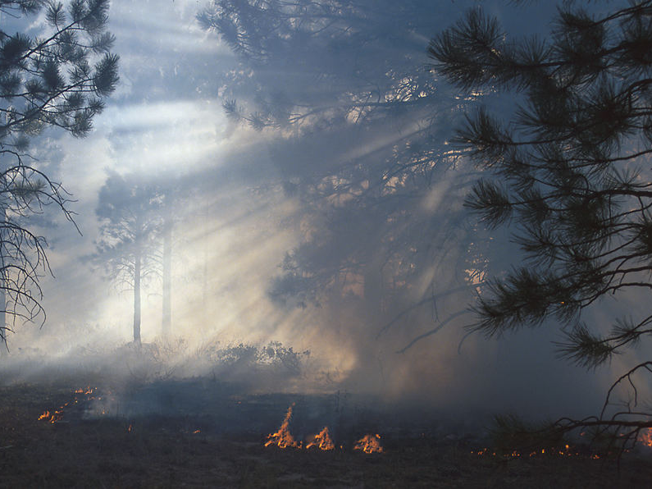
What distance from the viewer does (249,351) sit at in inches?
827

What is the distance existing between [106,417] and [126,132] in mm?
19486

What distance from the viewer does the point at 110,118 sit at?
3159cm

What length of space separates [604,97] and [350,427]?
9708mm

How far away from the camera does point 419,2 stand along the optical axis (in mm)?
15607

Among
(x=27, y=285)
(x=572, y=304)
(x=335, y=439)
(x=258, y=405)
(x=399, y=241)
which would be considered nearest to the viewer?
(x=572, y=304)

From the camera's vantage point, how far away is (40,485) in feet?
22.9

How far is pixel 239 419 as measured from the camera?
12486 millimetres

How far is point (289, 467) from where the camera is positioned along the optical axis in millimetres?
8657

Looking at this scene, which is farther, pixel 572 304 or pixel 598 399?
pixel 598 399

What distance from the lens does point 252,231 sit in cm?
3160

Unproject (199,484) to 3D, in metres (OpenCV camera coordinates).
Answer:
(-1.98, 3.76, 7.51)

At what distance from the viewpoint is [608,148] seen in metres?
4.54

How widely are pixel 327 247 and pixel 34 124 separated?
1226 cm

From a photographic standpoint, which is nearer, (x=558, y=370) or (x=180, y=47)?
(x=558, y=370)

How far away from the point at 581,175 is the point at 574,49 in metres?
1.17

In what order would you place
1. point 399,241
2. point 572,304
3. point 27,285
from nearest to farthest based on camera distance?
point 572,304, point 399,241, point 27,285

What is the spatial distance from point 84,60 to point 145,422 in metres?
8.51

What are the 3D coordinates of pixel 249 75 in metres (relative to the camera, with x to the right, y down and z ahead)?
(-3.84, -8.52, 24.08)

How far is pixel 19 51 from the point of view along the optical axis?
31.7ft

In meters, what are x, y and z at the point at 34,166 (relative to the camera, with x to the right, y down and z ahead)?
(-18.19, -4.84, 29.91)

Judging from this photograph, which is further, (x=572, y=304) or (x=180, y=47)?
(x=180, y=47)

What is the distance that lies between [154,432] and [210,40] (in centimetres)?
2500
